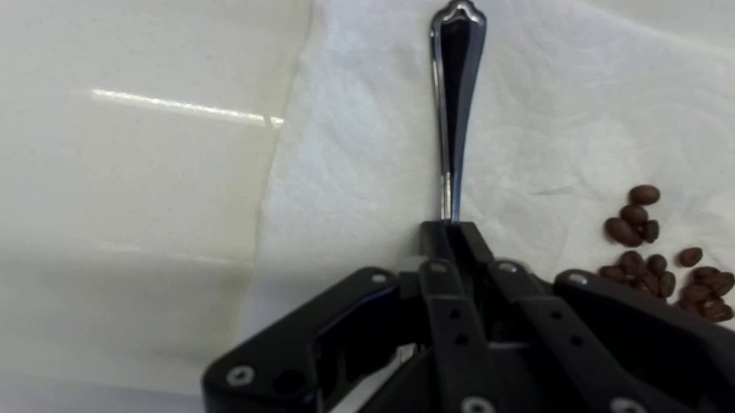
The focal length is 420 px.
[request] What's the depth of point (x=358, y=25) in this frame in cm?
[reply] 15.1
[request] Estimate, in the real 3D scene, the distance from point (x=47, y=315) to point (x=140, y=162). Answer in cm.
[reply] 8.4
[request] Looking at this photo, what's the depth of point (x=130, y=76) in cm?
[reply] 15.7
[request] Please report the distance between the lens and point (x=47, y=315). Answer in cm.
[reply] 18.4
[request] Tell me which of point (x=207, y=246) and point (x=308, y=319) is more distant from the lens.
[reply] point (x=207, y=246)
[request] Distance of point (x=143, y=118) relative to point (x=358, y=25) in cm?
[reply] 8.9
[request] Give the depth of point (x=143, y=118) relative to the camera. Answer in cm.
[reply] 16.1
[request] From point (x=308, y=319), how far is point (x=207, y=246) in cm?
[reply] 9.2
